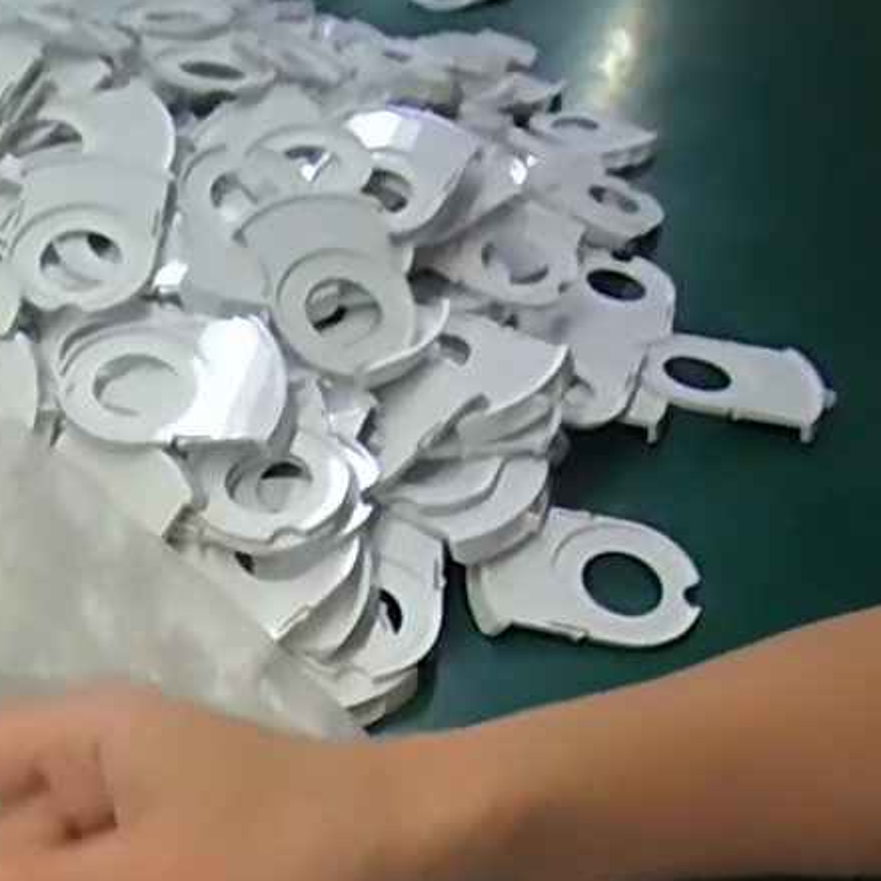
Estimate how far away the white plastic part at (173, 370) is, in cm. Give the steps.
Opposite edges: (58, 380), (288, 380)
Physical size ≈ 8.1 cm
Apparent size = 288 − 58 = 230 px
Focal length ≈ 1160 px
Distance from the camera = focal length × physical size ÷ apparent size = 1160 × 8.1 ÷ 230 = 40.9 cm
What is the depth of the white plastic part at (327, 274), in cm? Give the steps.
Opposite edges: (285, 198), (361, 375)
Physical size ≈ 7.1 cm
Apparent size = √((361 − 285)² + (375 − 198)²) = 193 px
Distance from the camera = focal length × physical size ÷ apparent size = 1160 × 7.1 ÷ 193 = 42.7 cm
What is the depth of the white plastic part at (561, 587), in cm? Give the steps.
Opposite edges: (468, 570), (695, 590)
Physical size ≈ 8.1 cm
Apparent size = √((695 − 468)² + (590 − 570)²) = 228 px
Distance from the camera = focal length × physical size ÷ apparent size = 1160 × 8.1 ÷ 228 = 41.2 cm
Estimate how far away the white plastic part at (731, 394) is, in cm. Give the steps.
Opposite edges: (646, 356), (832, 404)
Physical size ≈ 8.3 cm
Apparent size = √((832 − 646)² + (404 − 356)²) = 192 px
Distance from the camera = focal length × physical size ÷ apparent size = 1160 × 8.3 ÷ 192 = 50.1 cm
